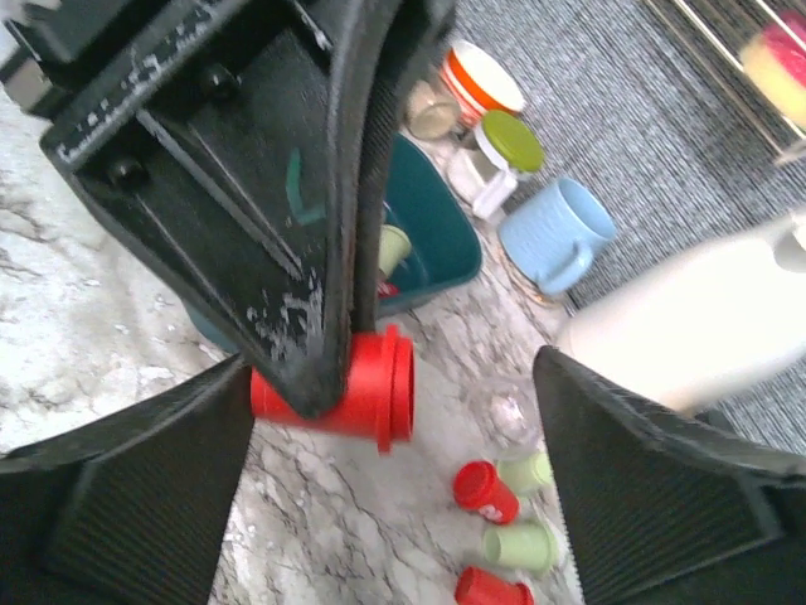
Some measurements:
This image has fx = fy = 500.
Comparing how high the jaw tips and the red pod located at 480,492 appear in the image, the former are higher.
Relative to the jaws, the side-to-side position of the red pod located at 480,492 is 56 millimeters right.
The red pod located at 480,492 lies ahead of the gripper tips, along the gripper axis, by 36 millimeters.
